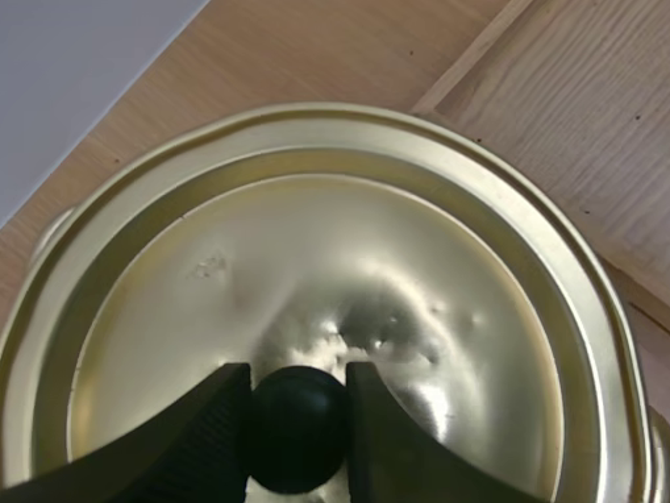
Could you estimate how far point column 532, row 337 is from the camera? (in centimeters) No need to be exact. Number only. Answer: 14
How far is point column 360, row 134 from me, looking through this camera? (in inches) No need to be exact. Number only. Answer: 6
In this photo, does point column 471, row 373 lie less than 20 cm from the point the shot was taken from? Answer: yes
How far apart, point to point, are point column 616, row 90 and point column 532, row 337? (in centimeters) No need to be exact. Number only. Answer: 16
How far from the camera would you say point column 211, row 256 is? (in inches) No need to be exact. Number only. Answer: 6
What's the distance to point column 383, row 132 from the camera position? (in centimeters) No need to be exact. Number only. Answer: 14
